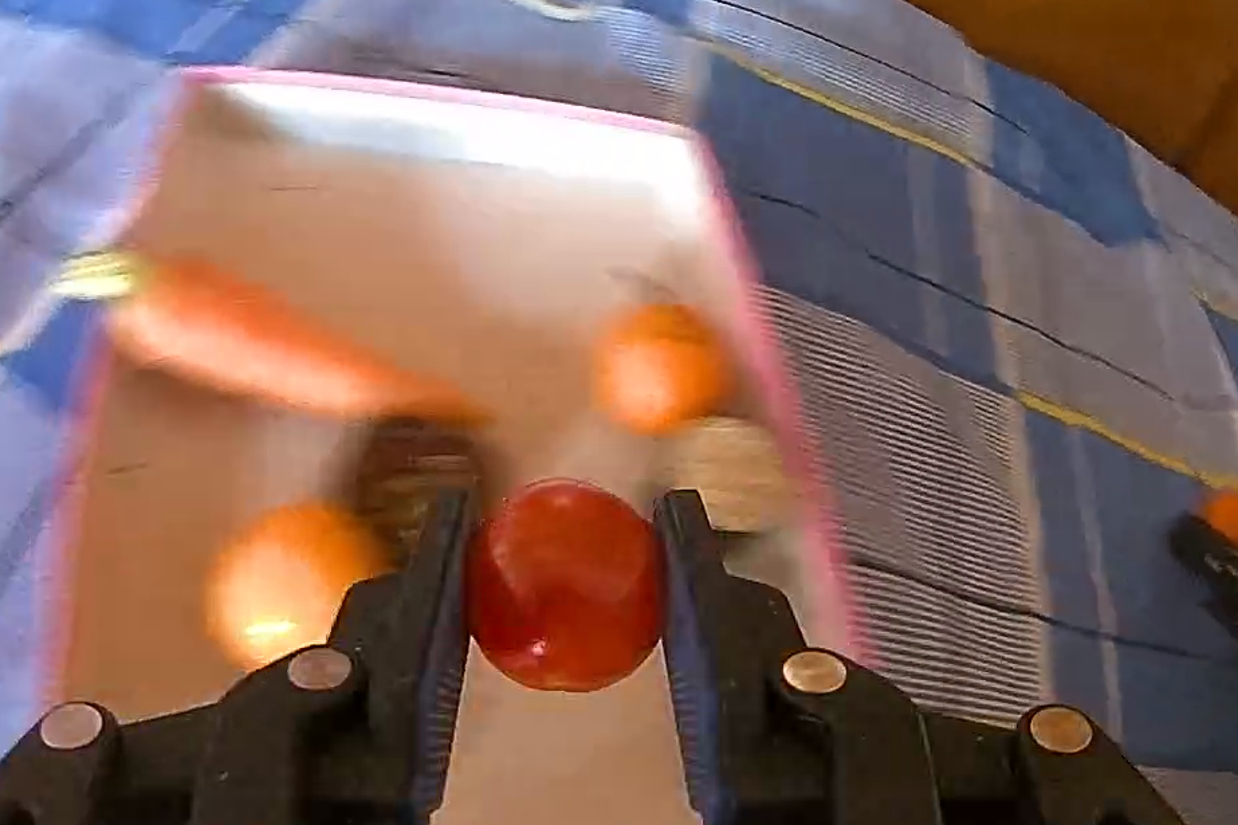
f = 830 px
estimated width of the carrot located at 191,319	2.5 centimeters
